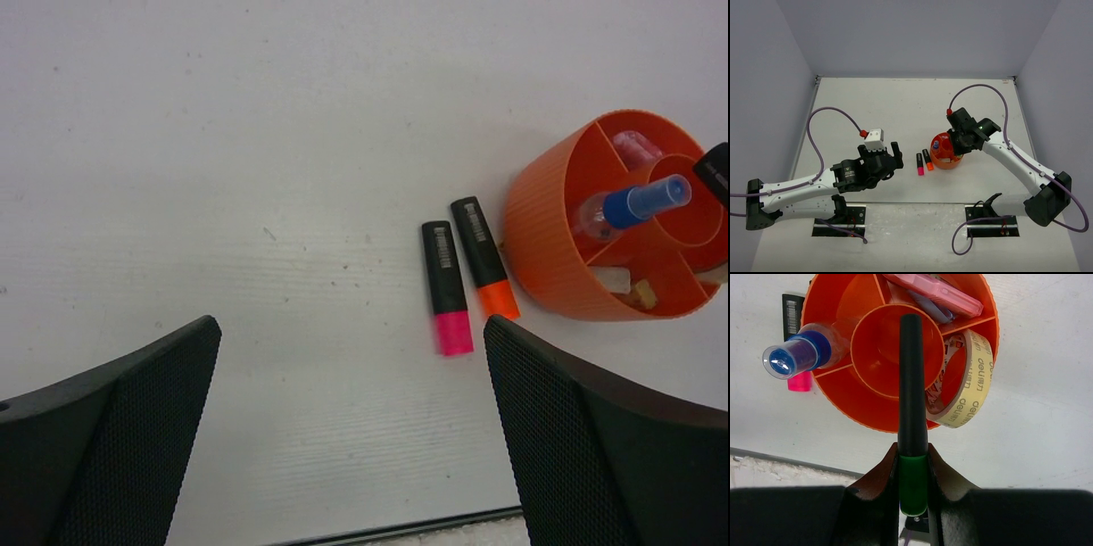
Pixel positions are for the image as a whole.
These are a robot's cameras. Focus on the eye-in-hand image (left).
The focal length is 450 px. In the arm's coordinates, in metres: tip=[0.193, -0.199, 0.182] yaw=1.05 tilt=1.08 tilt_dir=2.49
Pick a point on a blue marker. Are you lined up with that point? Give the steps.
Blue marker: at (642, 205)
Spot straight below the gripper: (294, 363)
Gap right in the image ≈ 0.169 m
Gap up in the image ≈ 0.082 m
Image right, in the arm's axes = (cos(yaw), sin(yaw)) = (cos(1.05), sin(1.05)) = (0.498, 0.867)
Image up, in the arm's axes = (-sin(yaw), cos(yaw)) = (-0.867, 0.498)
Move = gap right × image right + gap up × image up = 0.169 × (0.498, 0.867) + 0.082 × (-0.867, 0.498) = (0.013, 0.187) m
Goal = tip + move = (0.193, -0.199) + (0.013, 0.187) = (0.206, -0.012) m
Distance to move = √(0.013² + 0.187²) = 0.187 m
Lined up (within 0.02 m)? 0.187 ≥ 0.02, so no
